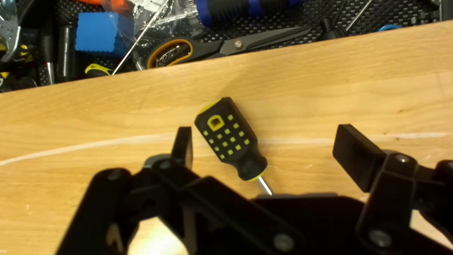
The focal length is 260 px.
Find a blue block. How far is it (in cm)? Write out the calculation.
Position in the image: (99, 41)
Edge pixels: (76, 31), (132, 36)
Size in pixels = sqrt((132 - 76)^2 + (36 - 31)^2) = 56 px
True size: about 6.9 cm
Depth = focal length * true size / size in pixels = 260 * 6.9 / 56 = 32.0 cm
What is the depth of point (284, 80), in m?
0.187
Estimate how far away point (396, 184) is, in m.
0.092
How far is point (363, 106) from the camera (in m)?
0.180
